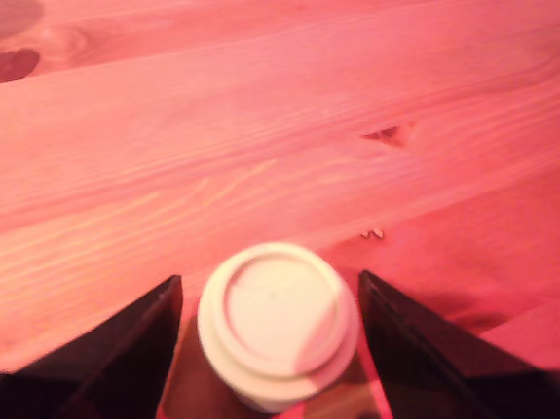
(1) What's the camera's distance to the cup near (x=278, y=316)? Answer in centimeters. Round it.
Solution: Its depth is about 10 cm.
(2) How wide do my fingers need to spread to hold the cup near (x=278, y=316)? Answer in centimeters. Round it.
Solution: About 3 cm.
